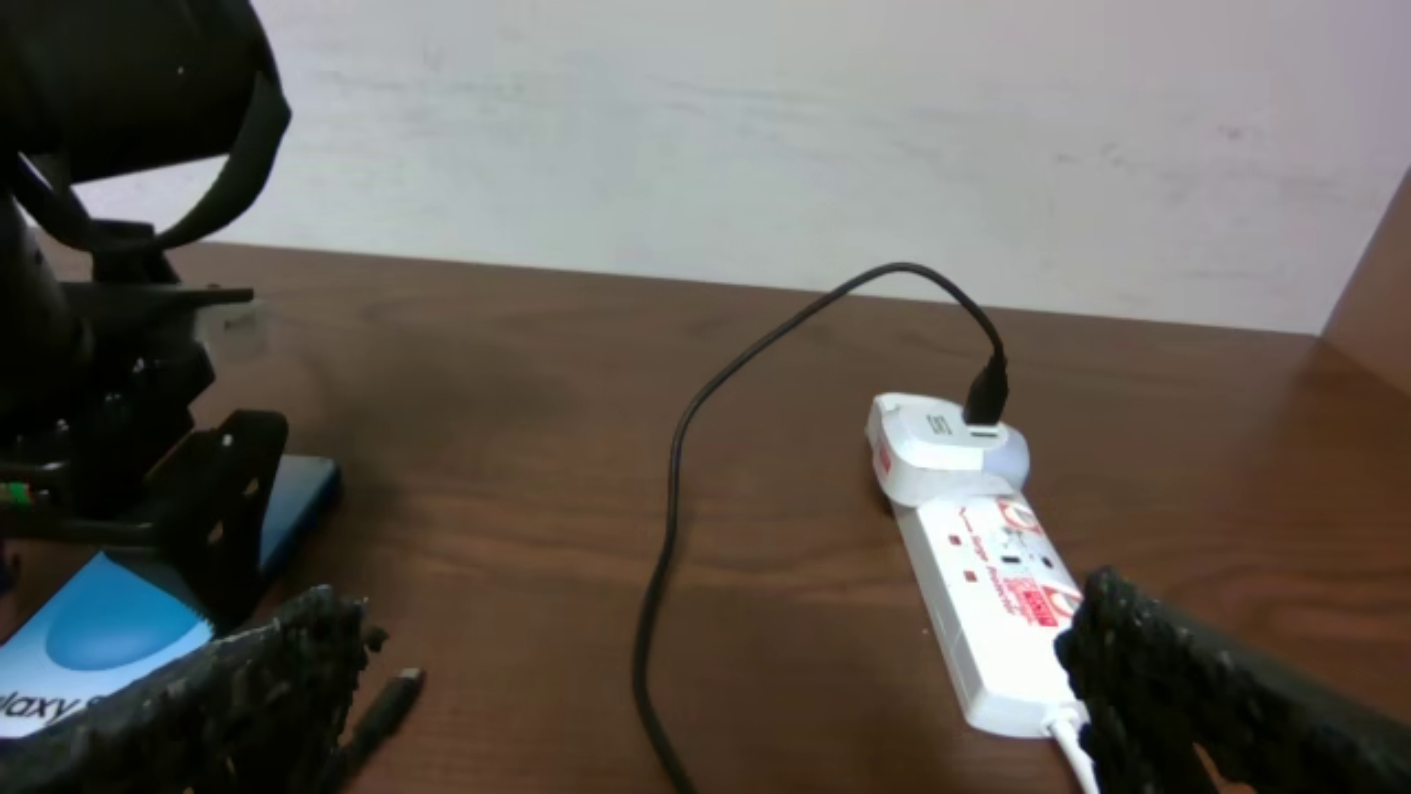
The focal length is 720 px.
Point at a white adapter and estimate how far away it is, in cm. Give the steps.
Position in the image: (949, 464)
Opposite edges: (920, 583), (1049, 536)
Size in the image = sqrt((1049 - 920)^2 + (583 - 536)^2) = 137 px
Physical size: about 6.5 cm
Distance from the camera = focal length * physical size / size in the image = 720 * 6.5 / 137 = 34.2 cm
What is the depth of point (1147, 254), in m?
0.581
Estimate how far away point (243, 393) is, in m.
0.420
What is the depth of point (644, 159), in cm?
55.4
